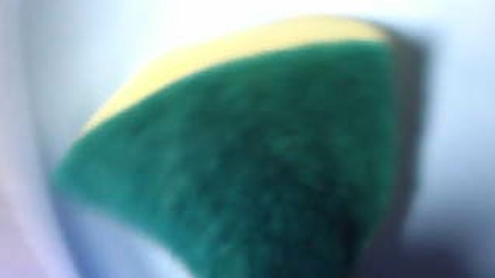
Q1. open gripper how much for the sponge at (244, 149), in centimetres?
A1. About 6.1 cm

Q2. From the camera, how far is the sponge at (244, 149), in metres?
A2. About 0.141 m

